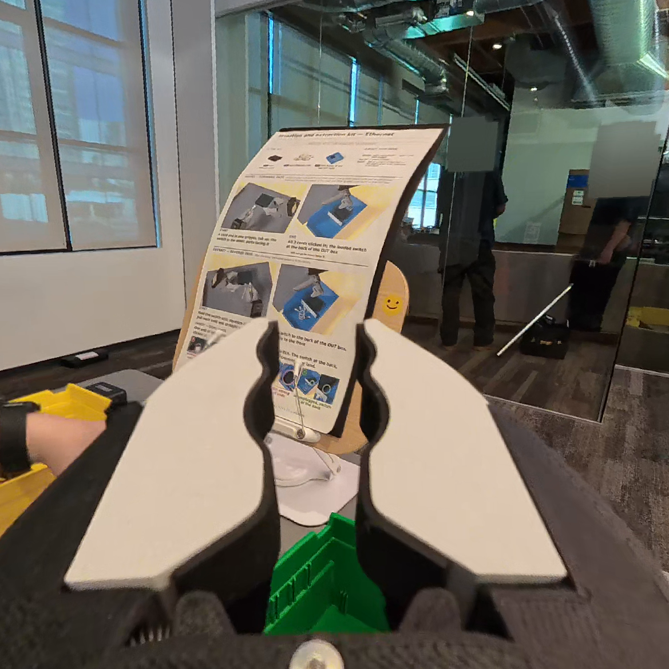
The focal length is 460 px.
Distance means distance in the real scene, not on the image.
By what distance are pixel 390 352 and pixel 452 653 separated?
0.223ft

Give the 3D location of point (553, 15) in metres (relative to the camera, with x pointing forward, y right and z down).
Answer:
(4.150, 1.877, -2.752)

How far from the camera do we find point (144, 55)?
3383 mm

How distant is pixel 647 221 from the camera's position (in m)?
3.683

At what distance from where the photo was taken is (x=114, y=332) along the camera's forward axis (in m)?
3.441

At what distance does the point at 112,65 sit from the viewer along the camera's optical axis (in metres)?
3.208

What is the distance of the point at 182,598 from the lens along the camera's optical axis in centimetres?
5.9

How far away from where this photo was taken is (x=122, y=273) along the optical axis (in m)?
3.433

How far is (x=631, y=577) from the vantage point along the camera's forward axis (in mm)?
63

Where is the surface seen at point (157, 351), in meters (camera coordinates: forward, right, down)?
(3.504, -1.377, 0.138)

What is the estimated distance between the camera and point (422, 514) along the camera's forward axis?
0.234 ft

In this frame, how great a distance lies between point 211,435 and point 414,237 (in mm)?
4887

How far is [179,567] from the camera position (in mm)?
63

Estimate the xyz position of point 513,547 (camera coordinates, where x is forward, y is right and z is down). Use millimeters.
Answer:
(67, 26, 31)
